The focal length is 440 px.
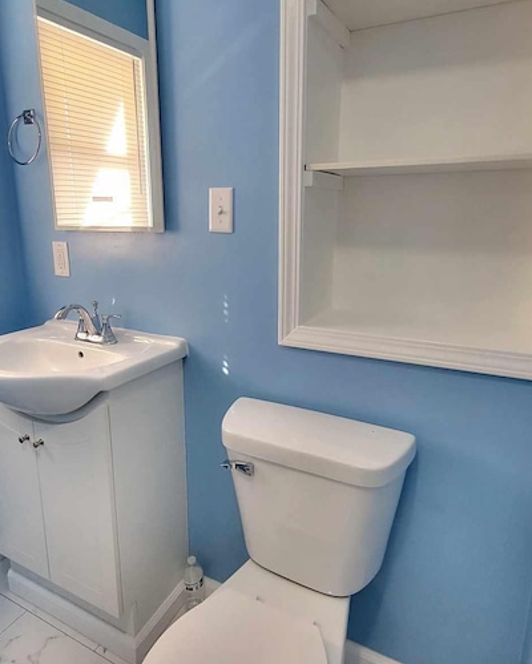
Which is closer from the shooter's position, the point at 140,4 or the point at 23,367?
the point at 140,4

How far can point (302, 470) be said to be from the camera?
1048mm

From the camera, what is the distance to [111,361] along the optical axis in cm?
133

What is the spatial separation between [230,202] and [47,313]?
93cm

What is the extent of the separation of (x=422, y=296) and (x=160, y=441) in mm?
882

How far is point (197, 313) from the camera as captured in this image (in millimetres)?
1344

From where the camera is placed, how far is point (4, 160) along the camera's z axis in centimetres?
160

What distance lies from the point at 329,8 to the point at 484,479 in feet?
3.89

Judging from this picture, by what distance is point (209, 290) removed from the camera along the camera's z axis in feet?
4.30

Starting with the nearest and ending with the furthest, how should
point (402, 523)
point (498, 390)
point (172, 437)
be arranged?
1. point (498, 390)
2. point (402, 523)
3. point (172, 437)

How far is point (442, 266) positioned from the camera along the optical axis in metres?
1.17

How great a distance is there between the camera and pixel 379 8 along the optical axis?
1036 mm

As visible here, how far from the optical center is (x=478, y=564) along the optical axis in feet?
3.71

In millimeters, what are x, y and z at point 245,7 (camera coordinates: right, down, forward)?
(-53, -824, 1079)

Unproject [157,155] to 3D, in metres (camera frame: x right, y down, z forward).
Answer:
(-0.32, -0.52, 1.26)

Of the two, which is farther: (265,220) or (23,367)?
(23,367)

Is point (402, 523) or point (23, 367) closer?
point (402, 523)

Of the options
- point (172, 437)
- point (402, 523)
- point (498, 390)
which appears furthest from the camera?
point (172, 437)

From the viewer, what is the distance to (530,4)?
0.97m

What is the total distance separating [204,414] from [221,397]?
97 mm

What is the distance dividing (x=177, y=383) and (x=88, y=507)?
42 centimetres

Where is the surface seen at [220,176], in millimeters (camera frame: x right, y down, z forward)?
(-129, -439, 1214)

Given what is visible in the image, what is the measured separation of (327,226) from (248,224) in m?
0.23
